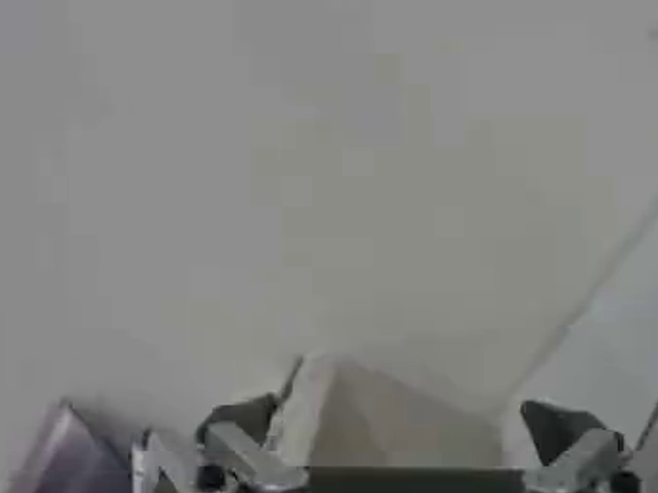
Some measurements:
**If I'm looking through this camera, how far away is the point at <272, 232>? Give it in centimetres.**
Approximately 71.5 cm.

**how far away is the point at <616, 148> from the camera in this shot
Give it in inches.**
About 24.7 in.

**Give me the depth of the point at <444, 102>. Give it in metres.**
Approximately 0.643 m.

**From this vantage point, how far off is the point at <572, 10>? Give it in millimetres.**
The depth is 598 mm.

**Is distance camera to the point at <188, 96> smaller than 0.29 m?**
no

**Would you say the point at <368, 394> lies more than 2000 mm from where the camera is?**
no

